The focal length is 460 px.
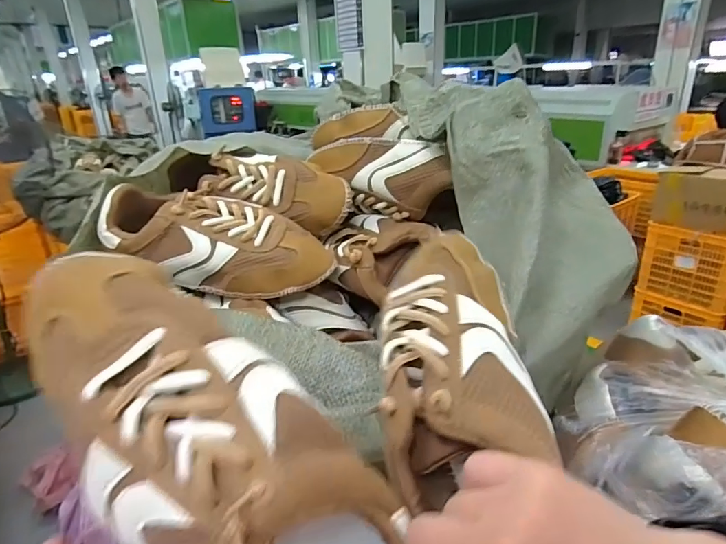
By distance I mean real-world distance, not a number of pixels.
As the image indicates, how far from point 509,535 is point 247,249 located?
329mm

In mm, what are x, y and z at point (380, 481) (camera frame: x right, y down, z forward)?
(8, 94, 205)

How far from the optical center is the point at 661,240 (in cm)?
235.0

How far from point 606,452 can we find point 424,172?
0.948 ft

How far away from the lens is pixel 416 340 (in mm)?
254

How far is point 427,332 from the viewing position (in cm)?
25.8

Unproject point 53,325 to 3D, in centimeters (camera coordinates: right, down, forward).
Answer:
(-13.5, 2.4, 20.8)

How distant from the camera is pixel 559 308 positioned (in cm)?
37.1

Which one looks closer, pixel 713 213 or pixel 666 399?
pixel 666 399

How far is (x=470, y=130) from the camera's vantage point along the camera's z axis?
0.378 m

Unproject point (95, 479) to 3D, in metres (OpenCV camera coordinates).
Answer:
(-0.108, 0.084, 0.191)

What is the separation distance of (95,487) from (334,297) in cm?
30.7

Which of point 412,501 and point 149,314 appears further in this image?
point 412,501

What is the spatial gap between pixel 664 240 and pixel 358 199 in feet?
7.967

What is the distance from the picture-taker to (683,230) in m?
2.257

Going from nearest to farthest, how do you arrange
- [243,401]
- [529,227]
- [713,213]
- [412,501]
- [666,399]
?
[243,401], [412,501], [529,227], [666,399], [713,213]

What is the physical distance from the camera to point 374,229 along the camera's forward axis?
18.75 inches

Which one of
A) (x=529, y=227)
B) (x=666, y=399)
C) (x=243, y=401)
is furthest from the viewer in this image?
(x=666, y=399)

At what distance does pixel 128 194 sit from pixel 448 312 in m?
0.357

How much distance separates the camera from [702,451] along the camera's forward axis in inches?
11.87

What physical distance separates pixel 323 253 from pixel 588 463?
0.290 meters

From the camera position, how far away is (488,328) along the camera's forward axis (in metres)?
0.254

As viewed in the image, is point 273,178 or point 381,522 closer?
point 381,522
